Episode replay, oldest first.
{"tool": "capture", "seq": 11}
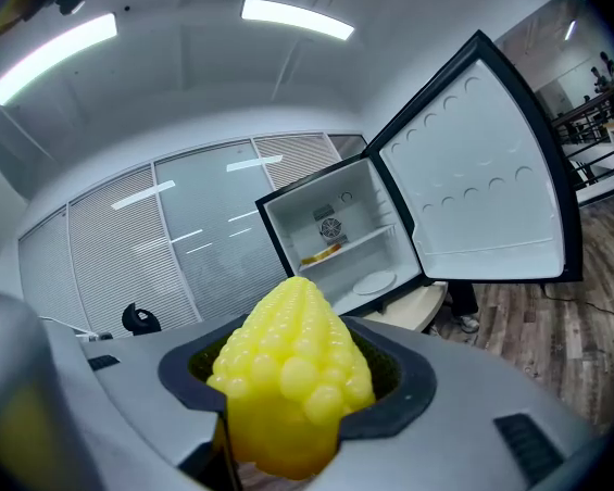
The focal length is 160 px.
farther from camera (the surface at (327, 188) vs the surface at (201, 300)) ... surface at (201, 300)
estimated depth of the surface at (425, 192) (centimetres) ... 35.3
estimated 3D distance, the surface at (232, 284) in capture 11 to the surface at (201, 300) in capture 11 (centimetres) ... 29.7
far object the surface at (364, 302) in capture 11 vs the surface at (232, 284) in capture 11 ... surface at (232, 284) in capture 11
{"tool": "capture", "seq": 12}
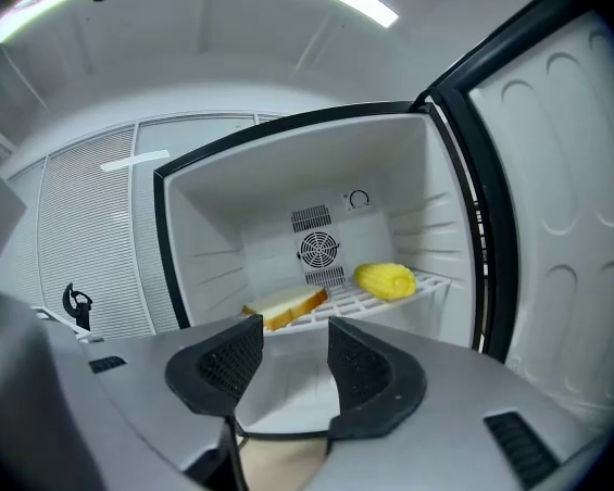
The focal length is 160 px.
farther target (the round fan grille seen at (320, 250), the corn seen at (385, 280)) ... round fan grille
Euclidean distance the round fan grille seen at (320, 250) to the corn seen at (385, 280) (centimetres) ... 18.7
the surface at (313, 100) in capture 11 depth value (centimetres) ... 206.8
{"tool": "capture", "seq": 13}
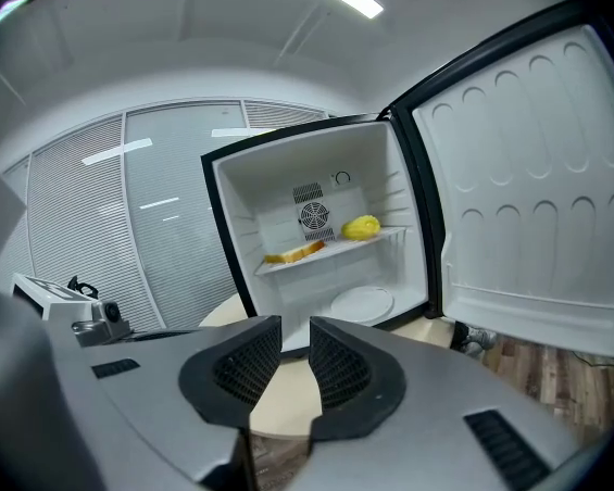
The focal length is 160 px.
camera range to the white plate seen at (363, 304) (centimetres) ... 38.2
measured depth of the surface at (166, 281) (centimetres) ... 94.5
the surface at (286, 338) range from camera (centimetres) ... 34.9
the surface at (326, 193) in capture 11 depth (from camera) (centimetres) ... 67.1
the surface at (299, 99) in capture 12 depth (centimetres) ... 149.6
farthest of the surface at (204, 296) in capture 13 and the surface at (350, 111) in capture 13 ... surface at (350, 111) in capture 13
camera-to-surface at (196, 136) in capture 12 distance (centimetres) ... 103.6
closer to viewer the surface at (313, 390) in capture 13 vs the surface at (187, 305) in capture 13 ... surface at (313, 390) in capture 13
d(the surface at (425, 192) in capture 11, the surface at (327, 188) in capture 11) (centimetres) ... 35.1
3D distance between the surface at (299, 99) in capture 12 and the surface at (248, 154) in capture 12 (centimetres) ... 204.9
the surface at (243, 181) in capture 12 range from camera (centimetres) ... 23.9
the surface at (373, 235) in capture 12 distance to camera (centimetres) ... 37.0
